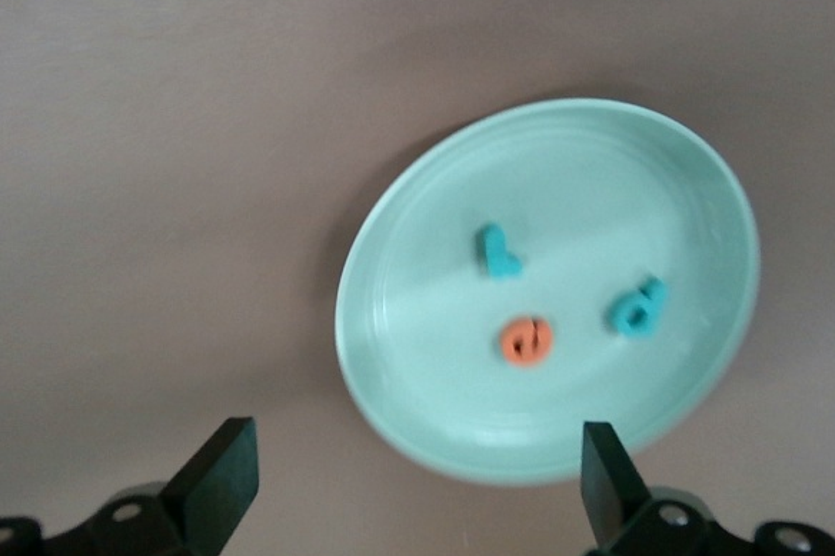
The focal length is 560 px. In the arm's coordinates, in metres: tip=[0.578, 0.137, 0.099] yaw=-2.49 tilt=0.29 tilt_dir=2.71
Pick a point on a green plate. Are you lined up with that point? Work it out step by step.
Green plate: pixel (429, 302)
Spot straight below the gripper: (405, 282)
Offset right in the picture ≈ 0.011 m
Offset up in the picture ≈ -0.012 m
Picture right, in the arm's axes = (cos(yaw), sin(yaw)) = (cos(-2.49), sin(-2.49)) = (-0.795, -0.606)
Picture up, in the arm's axes = (-sin(yaw), cos(yaw)) = (0.606, -0.795)
Move = offset right × picture right + offset up × picture up = 0.011 × (-0.795, -0.606) + (-0.012) × (0.606, -0.795) = (-0.016, 0.003) m
Target = tip + move = (0.578, 0.137) + (-0.016, 0.003) = (0.562, 0.140) m
Length of the move = √((-0.016)² + 0.003²) = 0.016 m
Lined up (within 0.02 m)? 0.016 < 0.02, so yes
